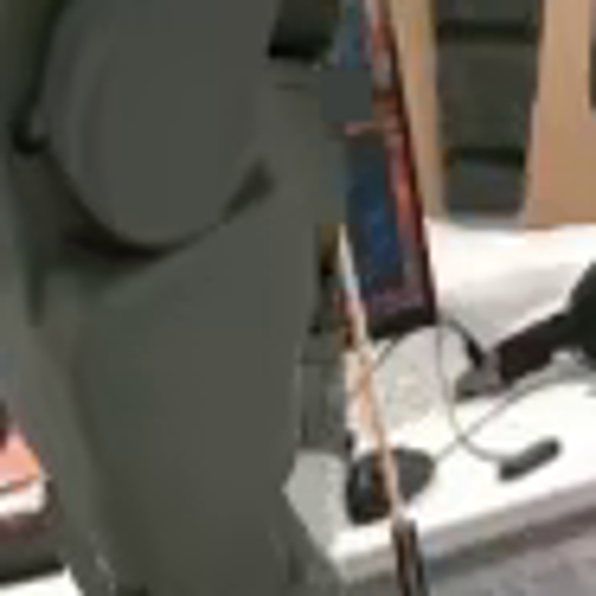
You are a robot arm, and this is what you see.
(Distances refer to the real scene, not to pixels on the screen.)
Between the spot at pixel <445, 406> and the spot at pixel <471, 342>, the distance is 103 mm.
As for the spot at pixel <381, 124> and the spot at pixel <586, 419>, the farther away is the spot at pixel <381, 124>.
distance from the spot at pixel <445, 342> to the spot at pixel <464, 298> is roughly 53 mm
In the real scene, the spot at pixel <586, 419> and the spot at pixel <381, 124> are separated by 364 mm, point to point.
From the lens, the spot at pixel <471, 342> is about 1097 mm away.
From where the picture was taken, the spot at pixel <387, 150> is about 1027 mm away.
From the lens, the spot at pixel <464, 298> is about 1079 mm away.
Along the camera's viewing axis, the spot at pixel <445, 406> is 1023 mm out.
